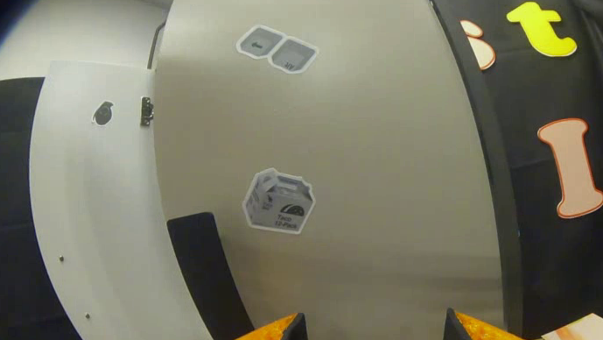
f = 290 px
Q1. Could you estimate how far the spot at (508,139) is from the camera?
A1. About 58.7 centimeters from the camera.

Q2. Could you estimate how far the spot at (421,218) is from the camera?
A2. About 20.0 centimeters from the camera.

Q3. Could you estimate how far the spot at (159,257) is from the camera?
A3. About 40.9 centimeters from the camera.

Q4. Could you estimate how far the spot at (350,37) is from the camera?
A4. About 22.2 centimeters from the camera.

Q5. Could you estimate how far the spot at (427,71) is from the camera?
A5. About 20.5 centimeters from the camera.

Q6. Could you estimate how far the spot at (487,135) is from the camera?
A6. About 18.6 centimeters from the camera.

